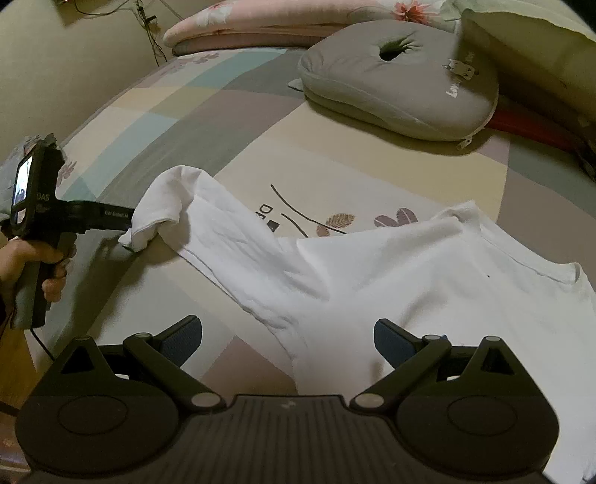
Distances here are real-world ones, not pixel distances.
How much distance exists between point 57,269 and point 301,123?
37.5 cm

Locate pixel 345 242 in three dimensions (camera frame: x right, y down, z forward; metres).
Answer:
(0.056, -0.014, 0.267)

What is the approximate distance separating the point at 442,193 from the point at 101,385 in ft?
1.088

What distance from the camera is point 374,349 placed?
0.696 ft

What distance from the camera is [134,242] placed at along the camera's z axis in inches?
11.38

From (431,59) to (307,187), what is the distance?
0.299 m

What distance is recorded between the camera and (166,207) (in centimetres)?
28.1

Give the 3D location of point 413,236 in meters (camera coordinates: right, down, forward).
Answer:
(0.118, -0.018, 0.242)

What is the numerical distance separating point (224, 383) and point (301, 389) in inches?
2.66

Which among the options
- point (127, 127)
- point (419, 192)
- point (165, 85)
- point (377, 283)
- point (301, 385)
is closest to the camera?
point (301, 385)

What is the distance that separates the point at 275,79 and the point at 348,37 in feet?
0.623

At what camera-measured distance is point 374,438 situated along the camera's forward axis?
4.4 centimetres

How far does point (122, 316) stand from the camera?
27.4 cm

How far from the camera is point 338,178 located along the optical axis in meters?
0.317

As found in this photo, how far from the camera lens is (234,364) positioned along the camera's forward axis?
0.228 metres

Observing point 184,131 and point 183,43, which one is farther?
point 183,43

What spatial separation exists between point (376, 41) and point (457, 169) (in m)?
0.258

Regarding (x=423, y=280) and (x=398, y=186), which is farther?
(x=398, y=186)

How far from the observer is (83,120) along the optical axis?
3.694 ft

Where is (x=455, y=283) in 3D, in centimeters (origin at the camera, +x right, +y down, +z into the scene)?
(15.2, 2.4, 21.9)

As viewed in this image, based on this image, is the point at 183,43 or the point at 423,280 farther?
the point at 183,43

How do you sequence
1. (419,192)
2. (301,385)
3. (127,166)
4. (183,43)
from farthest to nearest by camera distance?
(183,43) > (127,166) > (419,192) > (301,385)

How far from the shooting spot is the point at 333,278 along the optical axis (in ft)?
0.824
